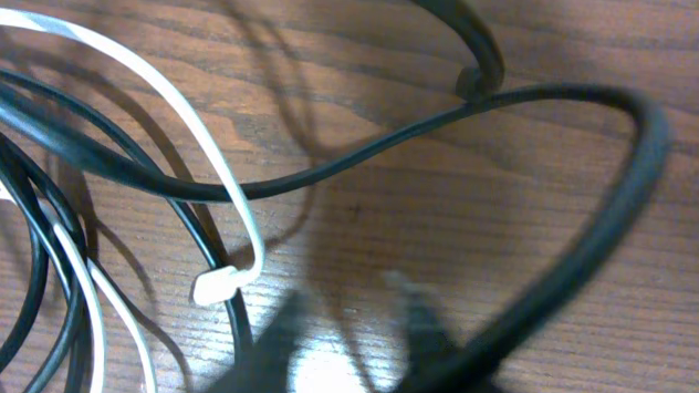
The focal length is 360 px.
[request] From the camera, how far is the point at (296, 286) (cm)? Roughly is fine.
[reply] About 13 cm.
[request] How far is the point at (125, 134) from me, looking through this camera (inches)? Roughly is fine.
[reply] The depth is 5 in.
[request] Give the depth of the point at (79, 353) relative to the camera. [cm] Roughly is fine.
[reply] Its depth is about 13 cm.
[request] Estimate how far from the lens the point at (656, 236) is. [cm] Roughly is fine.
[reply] Approximately 13 cm.
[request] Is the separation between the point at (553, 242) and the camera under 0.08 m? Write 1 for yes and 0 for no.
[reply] 0
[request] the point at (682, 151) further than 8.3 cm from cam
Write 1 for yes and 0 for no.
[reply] 1
